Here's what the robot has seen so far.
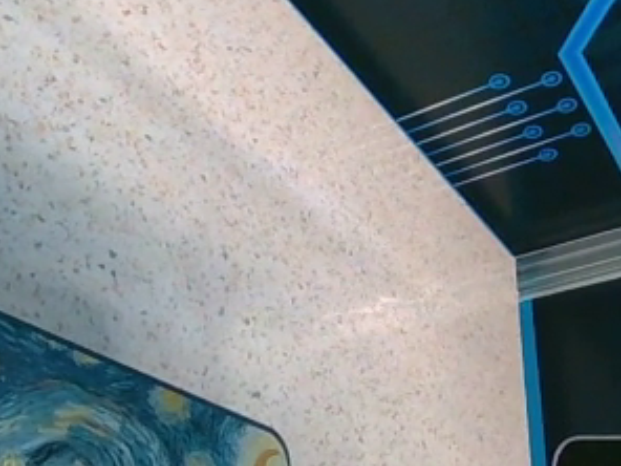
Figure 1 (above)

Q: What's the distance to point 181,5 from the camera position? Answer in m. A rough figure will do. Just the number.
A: 0.47
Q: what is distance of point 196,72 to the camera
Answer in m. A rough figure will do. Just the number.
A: 0.46
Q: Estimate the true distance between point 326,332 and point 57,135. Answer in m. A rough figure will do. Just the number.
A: 0.20
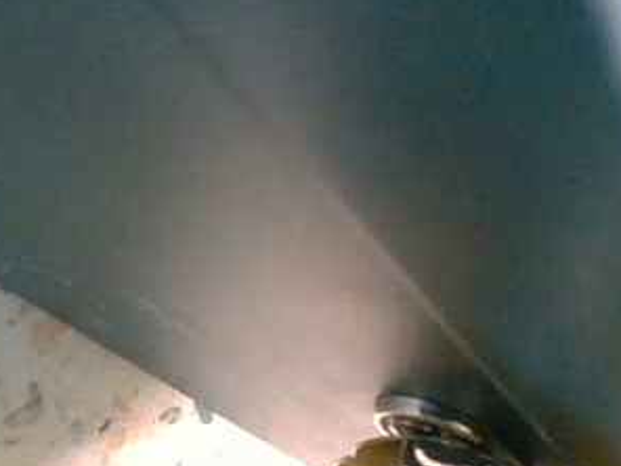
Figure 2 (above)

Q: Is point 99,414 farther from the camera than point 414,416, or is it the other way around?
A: point 99,414
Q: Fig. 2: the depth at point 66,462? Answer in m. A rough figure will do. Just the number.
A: 0.10
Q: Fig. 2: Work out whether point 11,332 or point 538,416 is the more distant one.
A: point 11,332
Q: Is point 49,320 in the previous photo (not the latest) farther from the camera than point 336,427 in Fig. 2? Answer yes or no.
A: Yes
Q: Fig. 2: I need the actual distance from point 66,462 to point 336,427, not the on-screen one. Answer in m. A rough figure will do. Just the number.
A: 0.03
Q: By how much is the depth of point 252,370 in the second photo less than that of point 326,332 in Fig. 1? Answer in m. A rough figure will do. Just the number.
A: 0.41
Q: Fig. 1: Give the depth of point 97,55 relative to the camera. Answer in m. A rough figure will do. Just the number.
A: 0.40
